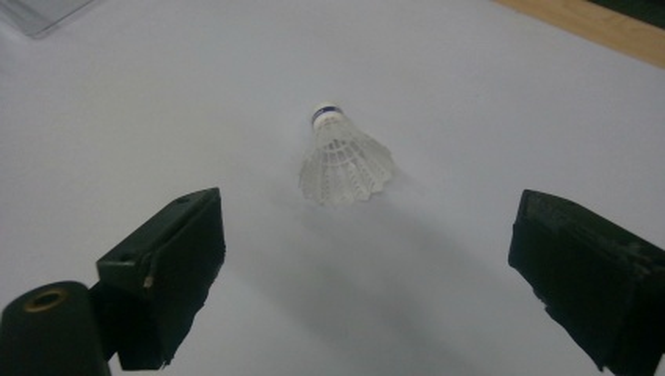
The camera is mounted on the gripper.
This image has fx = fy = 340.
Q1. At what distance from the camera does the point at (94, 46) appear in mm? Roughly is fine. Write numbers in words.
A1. three hundred eleven millimetres

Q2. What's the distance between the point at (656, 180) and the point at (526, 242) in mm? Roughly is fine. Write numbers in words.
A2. two hundred seventy-three millimetres

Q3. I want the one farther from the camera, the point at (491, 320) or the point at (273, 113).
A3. the point at (273, 113)

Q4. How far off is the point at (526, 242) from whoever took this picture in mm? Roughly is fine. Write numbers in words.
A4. eighty-three millimetres

